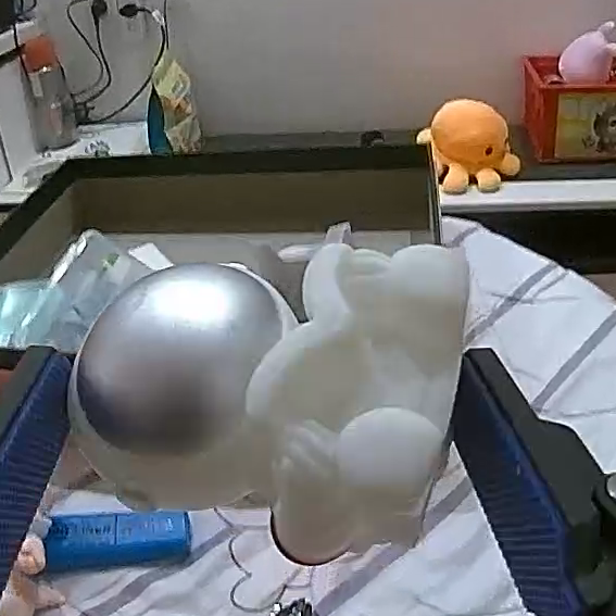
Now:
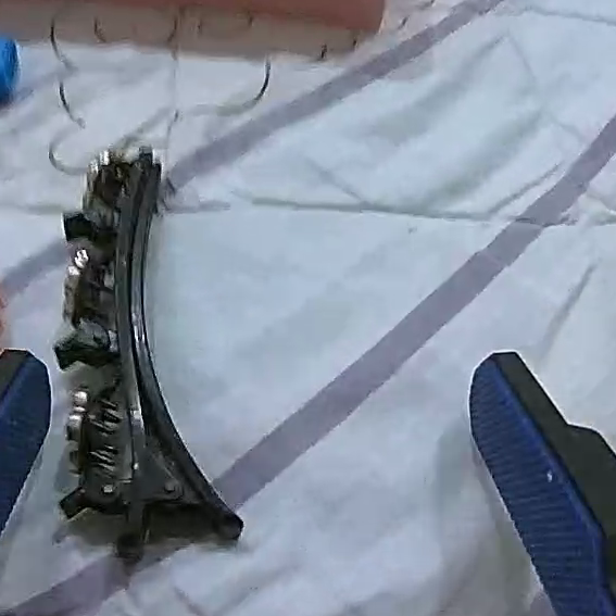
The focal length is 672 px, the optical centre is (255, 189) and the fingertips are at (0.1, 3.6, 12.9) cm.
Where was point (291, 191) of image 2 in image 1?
[398, 613]
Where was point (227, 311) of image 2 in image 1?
out of view
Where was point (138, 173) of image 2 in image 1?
[299, 615]
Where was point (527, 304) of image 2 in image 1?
out of view
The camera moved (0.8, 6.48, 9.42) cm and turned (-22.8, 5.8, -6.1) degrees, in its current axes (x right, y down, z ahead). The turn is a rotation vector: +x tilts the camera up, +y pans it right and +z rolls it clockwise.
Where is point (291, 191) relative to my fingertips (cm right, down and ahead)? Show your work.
Same point in image 1: (398, 613)
Lens distortion: too large to triangulate
Estimated depth: about 16.1 cm
Right of the camera = (x - centre x) * depth / focal length = (291 - 255) * 16.1 / 672 = 0.9 cm
Down from the camera = (y - centre y) * depth / focal length = (191 - 189) * 16.1 / 672 = 0.0 cm
Offset = (right, down, depth) - fingertips = (0.9, 0.0, 16.1) - (0.1, 3.6, 12.9) = (0.8, -3.6, 3.2) cm
Between the fingers? no
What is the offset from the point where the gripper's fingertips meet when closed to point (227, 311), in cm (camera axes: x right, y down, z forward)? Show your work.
Same point in image 1: out of view, so can't triangulate
Estimated depth: about 13.8 cm
Right of the camera = (x - centre x) * depth / focal length = (227 - 255) * 13.8 / 672 = -0.6 cm
Down from the camera = (y - centre y) * depth / focal length = (311 - 189) * 13.8 / 672 = 2.5 cm
Offset = (right, down, depth) - fingertips = (-0.6, 2.5, 13.8) - (0.1, 3.6, 12.9) = (-0.7, -1.1, 0.9) cm
Between the fingers? maybe
